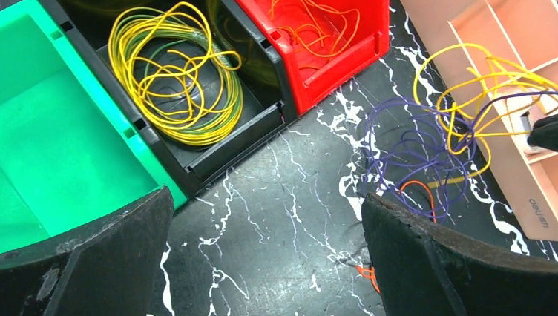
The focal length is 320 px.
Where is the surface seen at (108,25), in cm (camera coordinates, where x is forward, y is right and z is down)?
(28.1, -15.3, -11.9)

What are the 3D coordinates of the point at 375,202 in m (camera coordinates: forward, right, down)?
(0.133, 0.040, 0.018)

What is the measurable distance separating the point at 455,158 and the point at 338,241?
16.0 cm

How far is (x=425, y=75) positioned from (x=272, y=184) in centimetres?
21.5

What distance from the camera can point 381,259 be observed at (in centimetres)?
12.6

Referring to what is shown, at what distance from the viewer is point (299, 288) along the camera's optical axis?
295 mm

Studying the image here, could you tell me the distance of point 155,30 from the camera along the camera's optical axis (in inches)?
11.22

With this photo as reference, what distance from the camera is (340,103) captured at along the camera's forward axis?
1.108ft

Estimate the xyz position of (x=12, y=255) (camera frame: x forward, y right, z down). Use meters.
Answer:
(0.075, -0.064, 0.024)

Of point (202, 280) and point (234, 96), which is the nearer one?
point (202, 280)

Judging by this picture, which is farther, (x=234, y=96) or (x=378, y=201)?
(x=234, y=96)

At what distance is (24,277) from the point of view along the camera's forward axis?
0.06m

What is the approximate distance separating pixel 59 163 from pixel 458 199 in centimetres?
39.1

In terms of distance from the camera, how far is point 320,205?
12.33 inches

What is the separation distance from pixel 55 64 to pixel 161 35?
0.10 m

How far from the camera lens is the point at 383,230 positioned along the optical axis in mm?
122

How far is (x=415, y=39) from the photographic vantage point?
370mm

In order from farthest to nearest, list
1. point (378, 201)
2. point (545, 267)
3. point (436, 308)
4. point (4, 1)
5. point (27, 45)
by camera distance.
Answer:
point (4, 1)
point (27, 45)
point (378, 201)
point (436, 308)
point (545, 267)

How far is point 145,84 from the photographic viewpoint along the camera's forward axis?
0.966 ft

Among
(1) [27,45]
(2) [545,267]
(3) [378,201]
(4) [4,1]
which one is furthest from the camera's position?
(4) [4,1]

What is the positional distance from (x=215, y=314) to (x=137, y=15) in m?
0.28

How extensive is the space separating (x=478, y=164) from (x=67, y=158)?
1.353 feet

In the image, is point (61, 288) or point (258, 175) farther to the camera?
point (258, 175)
